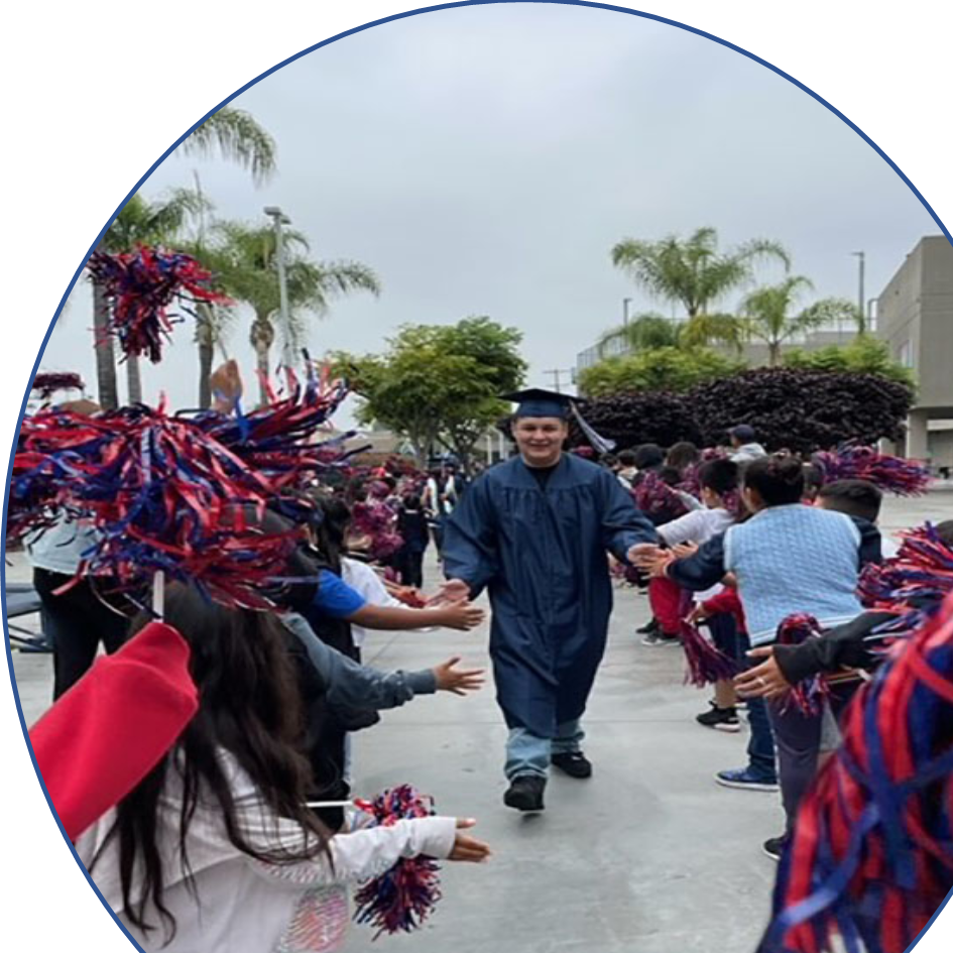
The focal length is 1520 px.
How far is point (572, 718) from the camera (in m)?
5.110
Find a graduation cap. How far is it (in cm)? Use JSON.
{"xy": [557, 411], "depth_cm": 490.4}
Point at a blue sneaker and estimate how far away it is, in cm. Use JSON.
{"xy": [747, 781], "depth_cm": 465.4}
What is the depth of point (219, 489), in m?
2.899
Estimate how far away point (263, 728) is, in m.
3.147
